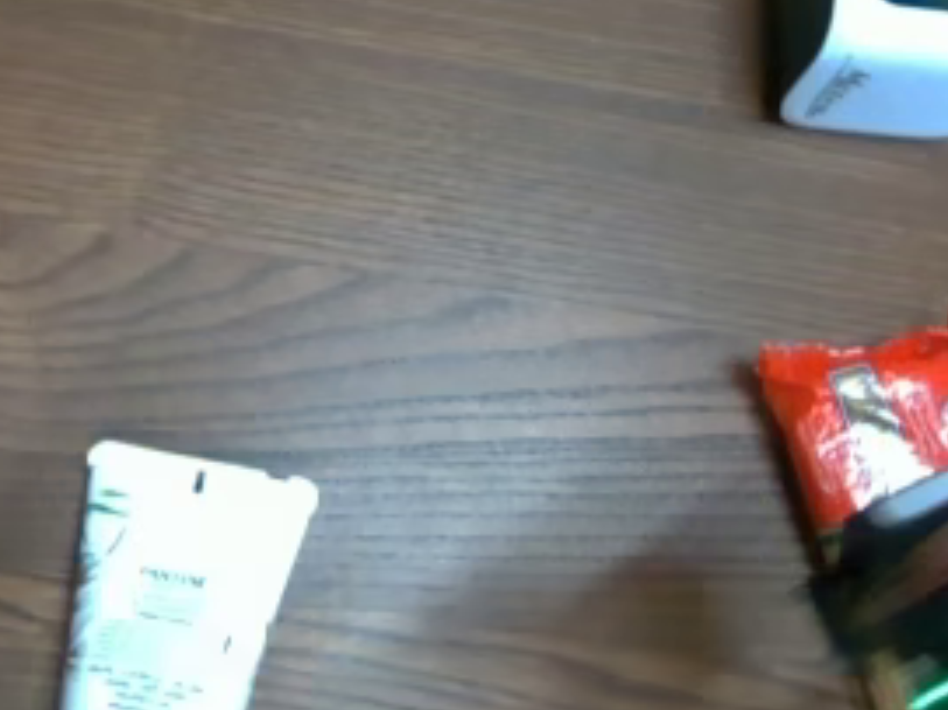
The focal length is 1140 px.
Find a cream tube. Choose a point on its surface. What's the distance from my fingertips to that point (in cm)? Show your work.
Where the fingertips would meet: at (364, 703), depth ≈ 9.5 cm
Cream tube: at (194, 529), depth ≈ 36.9 cm
Forward = object depth - fingertip depth = 36.9 - 9.5 = 27.4 cm
Right of the fingertips ≈ -5.8 cm
Down from the fingertips ≈ 4.1 cm
Distance = √(forward² + right² + down²) = √(27.4² + (-5.8)² + 4.1²) = 28.3 cm
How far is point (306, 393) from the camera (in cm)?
40.4
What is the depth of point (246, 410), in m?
0.400
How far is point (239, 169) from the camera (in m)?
0.423
